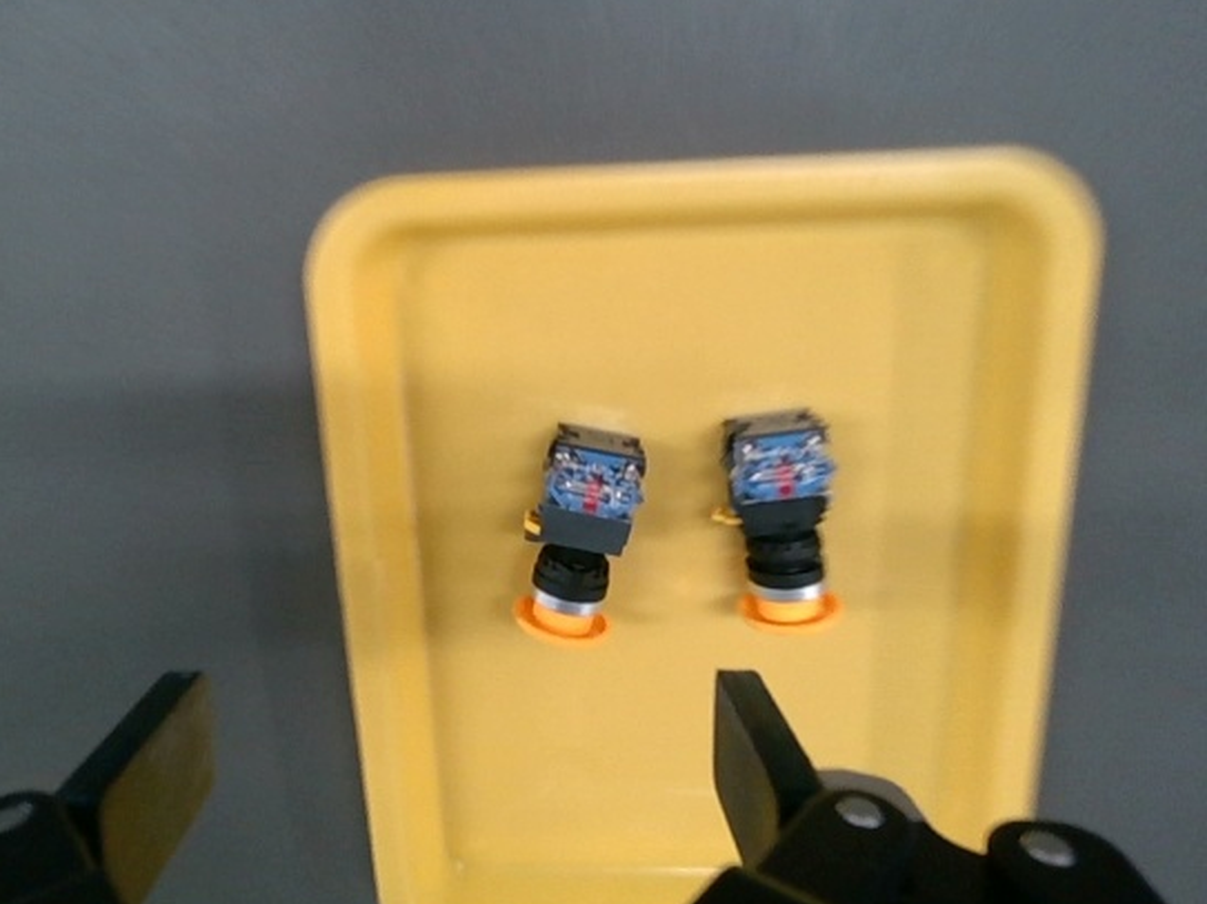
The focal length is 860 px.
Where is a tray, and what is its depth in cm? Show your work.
Pixel: (452, 307)
Edge pixels: (337, 561), (1067, 525)
Span in pixels = √((1067 − 337)² + (561 − 525)²) = 731 px
Physical span ≈ 26.9 cm
Depth = focal length × physical span ÷ span in pixels = 860 × 26.9 ÷ 731 = 31.6 cm
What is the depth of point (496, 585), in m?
0.356
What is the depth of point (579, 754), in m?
0.375
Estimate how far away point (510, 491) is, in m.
0.345
